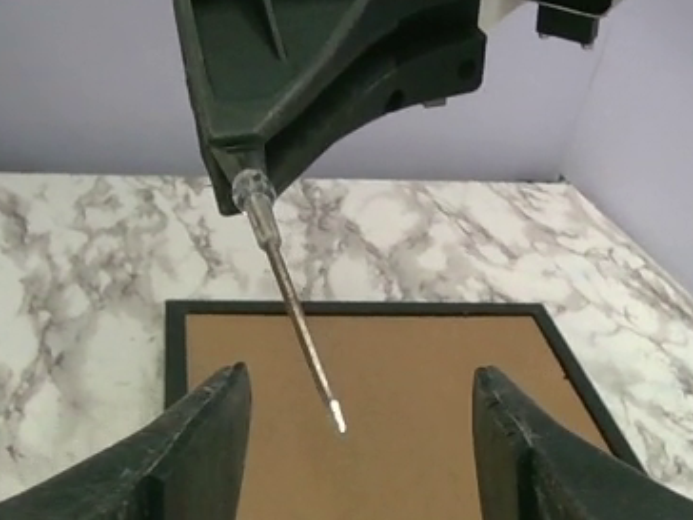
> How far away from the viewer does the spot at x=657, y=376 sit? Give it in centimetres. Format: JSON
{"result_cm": 64.8}
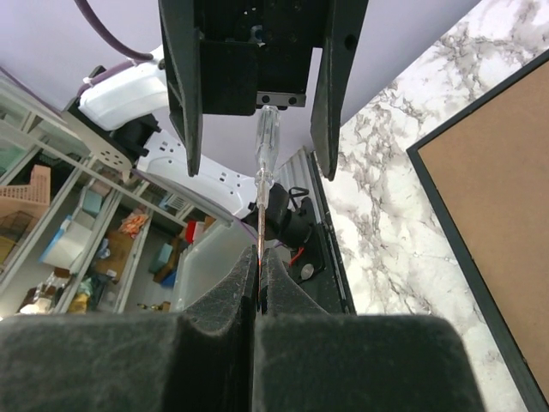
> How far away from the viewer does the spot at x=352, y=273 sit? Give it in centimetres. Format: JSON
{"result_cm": 53.1}
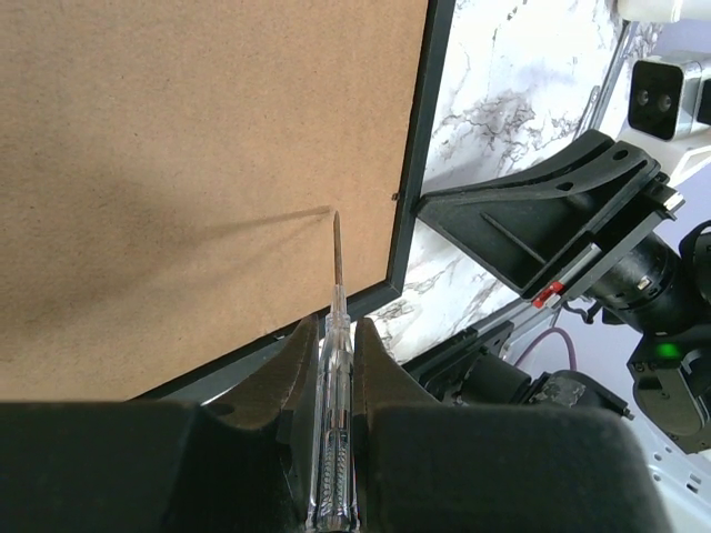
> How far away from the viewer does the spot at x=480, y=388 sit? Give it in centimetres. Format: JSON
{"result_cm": 44.5}
